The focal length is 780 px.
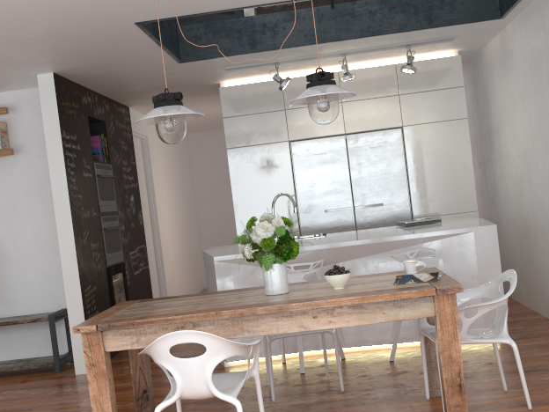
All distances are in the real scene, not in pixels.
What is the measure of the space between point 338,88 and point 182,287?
7031 mm

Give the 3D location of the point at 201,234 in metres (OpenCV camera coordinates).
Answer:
(-1.17, 0.46, 12.53)

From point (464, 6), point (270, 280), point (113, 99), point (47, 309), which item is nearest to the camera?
point (270, 280)

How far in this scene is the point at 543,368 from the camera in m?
4.87

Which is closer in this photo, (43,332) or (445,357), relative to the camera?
(445,357)

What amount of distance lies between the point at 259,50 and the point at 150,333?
135 inches

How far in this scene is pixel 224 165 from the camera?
12489 mm

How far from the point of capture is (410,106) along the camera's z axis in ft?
25.4

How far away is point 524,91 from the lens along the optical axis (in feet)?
21.3

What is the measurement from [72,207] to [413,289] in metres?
3.62

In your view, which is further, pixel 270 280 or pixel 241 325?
pixel 270 280

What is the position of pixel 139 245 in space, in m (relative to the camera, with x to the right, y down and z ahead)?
(-1.49, 0.43, 8.56)

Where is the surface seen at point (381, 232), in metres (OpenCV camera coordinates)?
(0.84, 0.21, 6.17)

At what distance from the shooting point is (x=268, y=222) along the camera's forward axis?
13.8 feet

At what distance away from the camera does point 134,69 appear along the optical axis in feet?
22.1

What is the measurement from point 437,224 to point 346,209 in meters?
1.62

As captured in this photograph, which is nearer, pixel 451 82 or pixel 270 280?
pixel 270 280

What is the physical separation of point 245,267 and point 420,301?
242 centimetres

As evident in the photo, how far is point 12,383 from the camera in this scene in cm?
639

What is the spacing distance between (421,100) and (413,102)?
87 millimetres

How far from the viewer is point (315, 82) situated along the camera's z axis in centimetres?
412

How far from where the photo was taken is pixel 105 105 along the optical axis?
25.8 feet

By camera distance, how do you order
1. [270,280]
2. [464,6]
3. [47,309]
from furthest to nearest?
1. [47,309]
2. [464,6]
3. [270,280]
